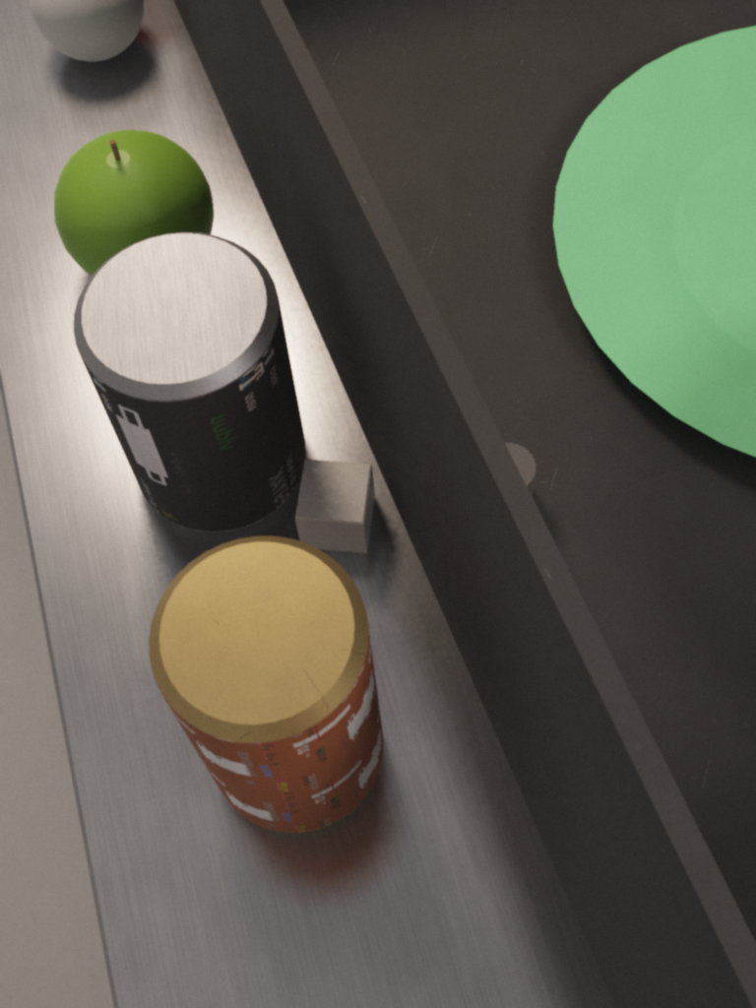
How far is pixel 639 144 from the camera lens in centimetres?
58.6

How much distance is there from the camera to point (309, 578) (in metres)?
0.368

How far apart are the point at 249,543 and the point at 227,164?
30.0 cm

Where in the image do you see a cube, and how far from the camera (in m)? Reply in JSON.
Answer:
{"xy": [336, 505], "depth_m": 0.487}

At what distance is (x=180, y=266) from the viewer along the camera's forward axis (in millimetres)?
442

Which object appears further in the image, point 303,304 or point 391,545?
point 303,304

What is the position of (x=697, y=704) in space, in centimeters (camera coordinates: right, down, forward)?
(12.2, 7.7, 46.8)

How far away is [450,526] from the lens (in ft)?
1.351

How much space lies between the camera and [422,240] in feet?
1.899

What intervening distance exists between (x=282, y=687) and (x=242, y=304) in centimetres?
14.8

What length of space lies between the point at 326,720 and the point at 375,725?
67mm

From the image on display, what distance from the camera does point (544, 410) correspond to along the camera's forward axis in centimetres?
53.2

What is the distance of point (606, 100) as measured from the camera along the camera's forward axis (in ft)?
1.952

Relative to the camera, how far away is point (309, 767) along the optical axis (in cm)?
38.1

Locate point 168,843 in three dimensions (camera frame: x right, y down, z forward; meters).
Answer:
(-0.078, 0.126, 0.455)

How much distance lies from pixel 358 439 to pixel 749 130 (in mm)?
253

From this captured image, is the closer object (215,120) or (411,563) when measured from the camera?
(411,563)

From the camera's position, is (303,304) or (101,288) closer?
(101,288)
